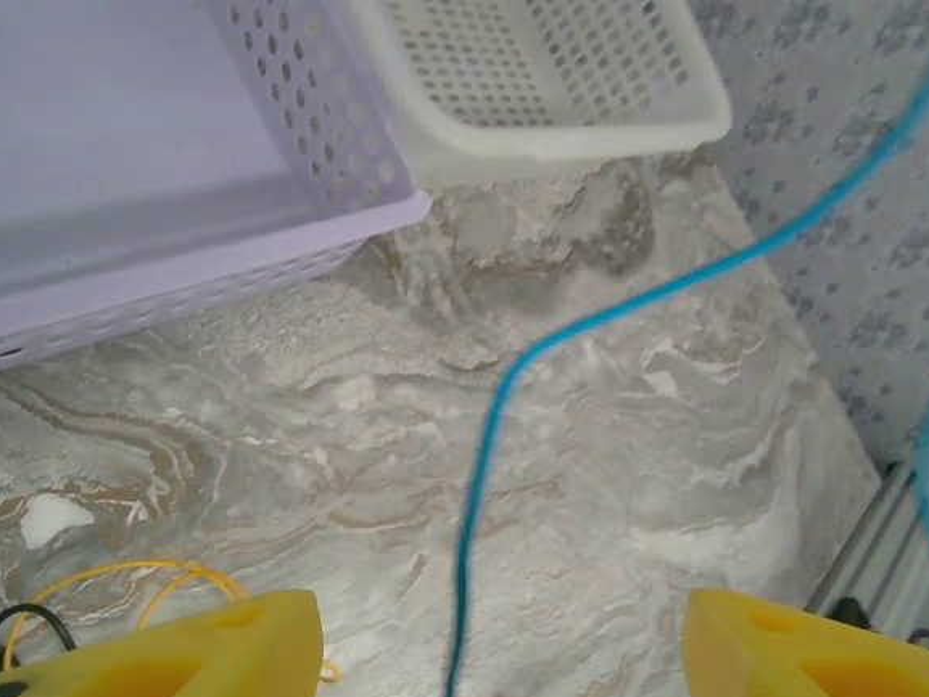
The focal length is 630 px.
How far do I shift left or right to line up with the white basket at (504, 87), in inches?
Right by 0.1 inches.
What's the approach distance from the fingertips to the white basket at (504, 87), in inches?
16.4 inches.
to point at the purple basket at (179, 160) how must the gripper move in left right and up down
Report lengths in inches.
Left by 5.9 inches, then up by 1.6 inches.
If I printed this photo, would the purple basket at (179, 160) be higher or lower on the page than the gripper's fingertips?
Higher.
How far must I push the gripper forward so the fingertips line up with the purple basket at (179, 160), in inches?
9.4 inches.
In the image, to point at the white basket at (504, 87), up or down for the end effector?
Up.
